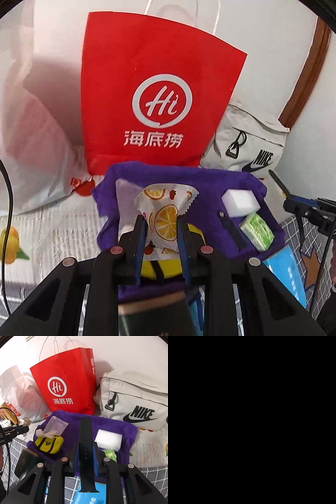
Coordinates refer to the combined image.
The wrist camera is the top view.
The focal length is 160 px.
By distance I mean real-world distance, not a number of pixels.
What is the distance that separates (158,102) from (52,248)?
0.853ft

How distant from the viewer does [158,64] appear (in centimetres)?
16.7

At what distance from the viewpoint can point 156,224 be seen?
113 mm

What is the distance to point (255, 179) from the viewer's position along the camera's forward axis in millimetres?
364

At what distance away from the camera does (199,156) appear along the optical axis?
1.019 feet

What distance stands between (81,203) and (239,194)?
0.994 feet

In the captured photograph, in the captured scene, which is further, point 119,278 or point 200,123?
point 200,123

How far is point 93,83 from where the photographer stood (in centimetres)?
16.2

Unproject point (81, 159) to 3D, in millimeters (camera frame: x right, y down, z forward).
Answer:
(-170, -20, 282)

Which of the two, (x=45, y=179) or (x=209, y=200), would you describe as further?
(x=209, y=200)

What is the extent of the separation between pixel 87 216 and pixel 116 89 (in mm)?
193

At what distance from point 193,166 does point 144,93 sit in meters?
0.185

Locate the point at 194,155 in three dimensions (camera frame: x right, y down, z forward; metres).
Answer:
(0.052, -0.025, 0.303)

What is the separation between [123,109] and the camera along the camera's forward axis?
0.659 ft

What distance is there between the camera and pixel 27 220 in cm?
17.0

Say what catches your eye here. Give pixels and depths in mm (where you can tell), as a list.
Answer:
- blue tissue pack (287, 274)
- white plastic bag (8, 129)
- green packet (257, 231): 250 mm
- purple towel (204, 186): 329 mm
- fruit-printed soft packet (165, 204): 121 mm
- red paper bag (160, 90): 194 mm

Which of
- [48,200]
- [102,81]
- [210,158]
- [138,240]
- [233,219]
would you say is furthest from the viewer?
[210,158]

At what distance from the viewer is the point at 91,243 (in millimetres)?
192
